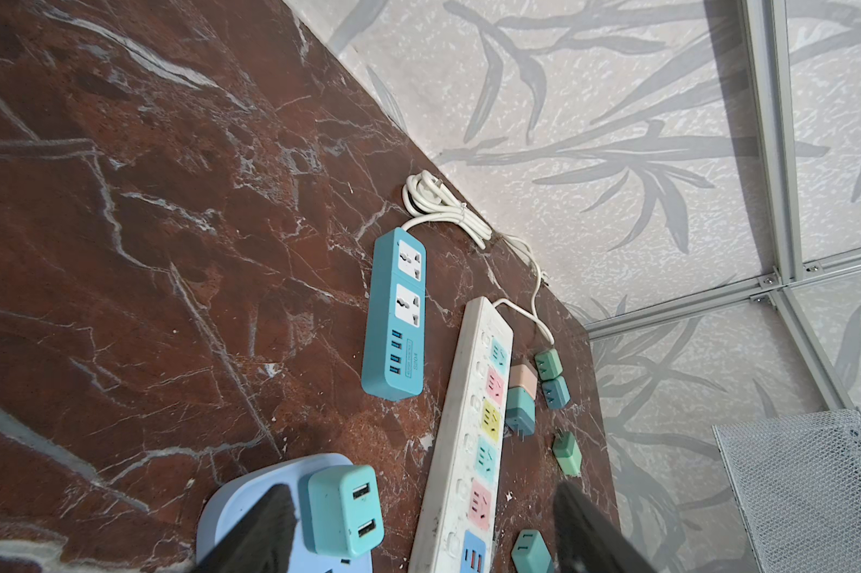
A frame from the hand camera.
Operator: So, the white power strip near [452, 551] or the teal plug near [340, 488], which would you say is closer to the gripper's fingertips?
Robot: The teal plug.
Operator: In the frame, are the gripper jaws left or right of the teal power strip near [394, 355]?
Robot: Right.
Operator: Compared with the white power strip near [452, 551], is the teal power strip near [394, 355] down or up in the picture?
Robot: Up.
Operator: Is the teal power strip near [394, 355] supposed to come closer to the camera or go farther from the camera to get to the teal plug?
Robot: Closer.
